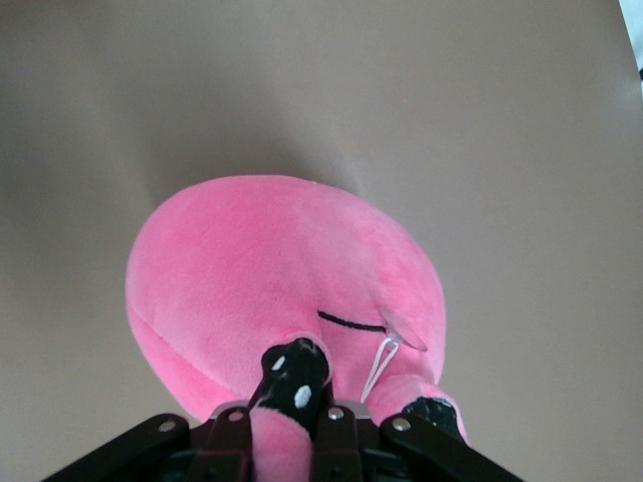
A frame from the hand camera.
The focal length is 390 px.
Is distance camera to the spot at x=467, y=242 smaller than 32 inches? yes
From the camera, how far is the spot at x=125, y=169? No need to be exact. 14 inches
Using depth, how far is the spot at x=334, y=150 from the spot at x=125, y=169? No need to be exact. 8 inches
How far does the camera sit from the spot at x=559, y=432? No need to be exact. 17 inches
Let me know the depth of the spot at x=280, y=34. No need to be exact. 14 inches
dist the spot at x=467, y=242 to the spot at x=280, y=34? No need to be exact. 11 inches
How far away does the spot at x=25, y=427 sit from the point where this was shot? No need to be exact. 16 inches
